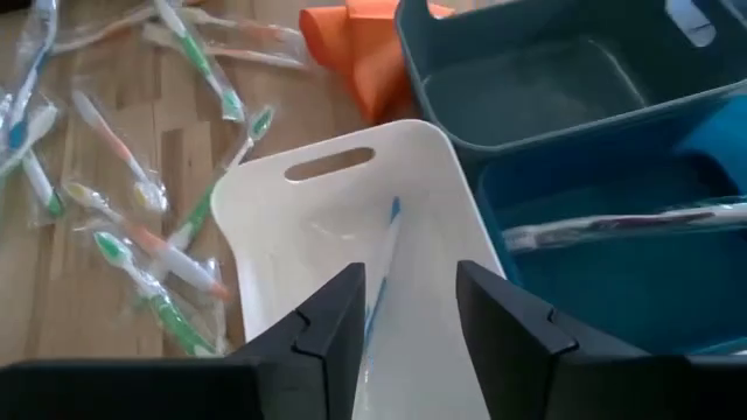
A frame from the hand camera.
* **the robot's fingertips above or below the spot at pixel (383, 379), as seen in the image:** above
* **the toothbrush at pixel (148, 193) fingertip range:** 265 mm
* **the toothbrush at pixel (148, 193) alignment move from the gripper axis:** 190 mm to the left; 34 mm down
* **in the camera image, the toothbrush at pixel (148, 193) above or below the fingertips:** above
